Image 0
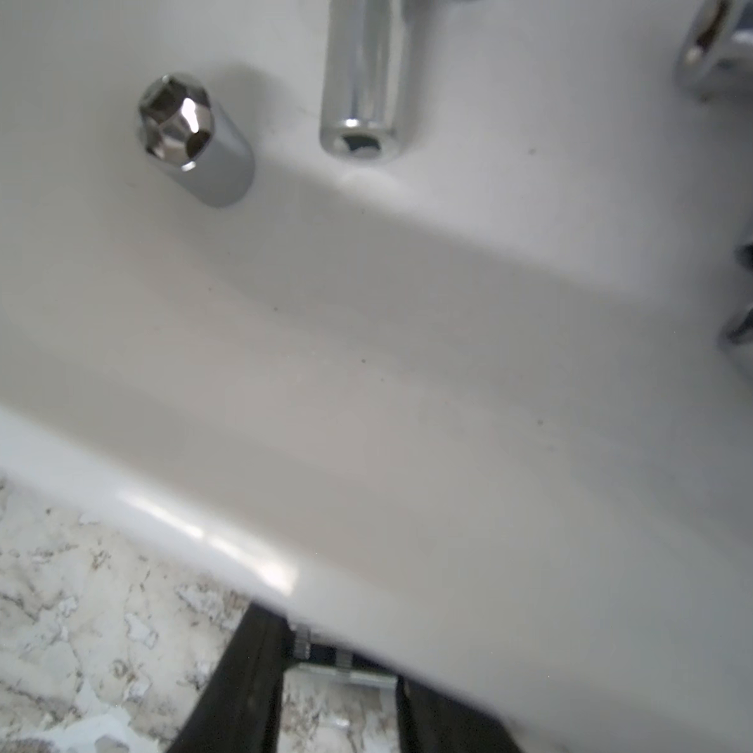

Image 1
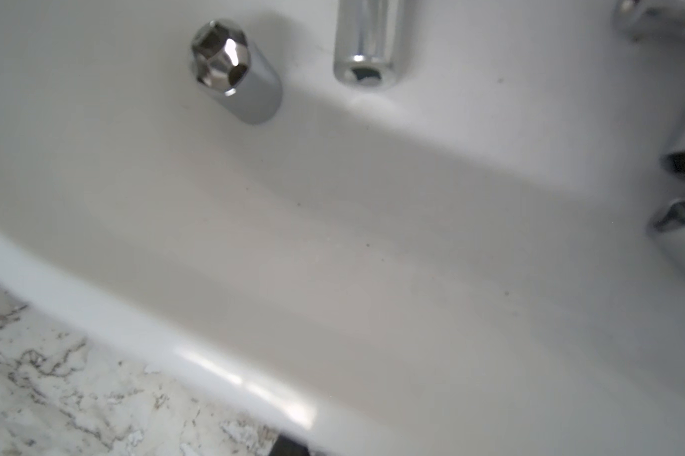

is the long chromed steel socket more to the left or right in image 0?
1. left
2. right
1

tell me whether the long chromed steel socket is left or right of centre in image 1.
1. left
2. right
1

